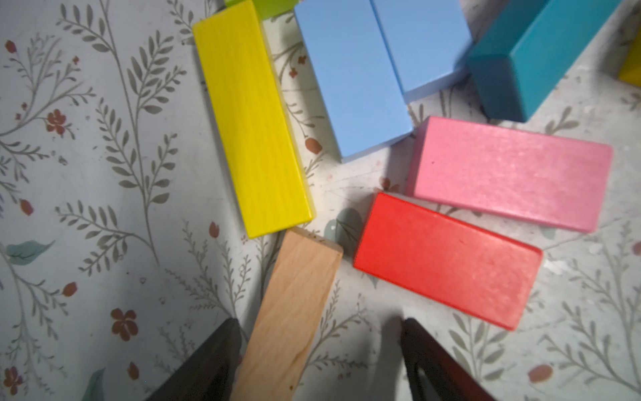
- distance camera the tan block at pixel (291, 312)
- 8.9 cm
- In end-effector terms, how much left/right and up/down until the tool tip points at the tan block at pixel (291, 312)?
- left by 1.1 cm and up by 1.0 cm
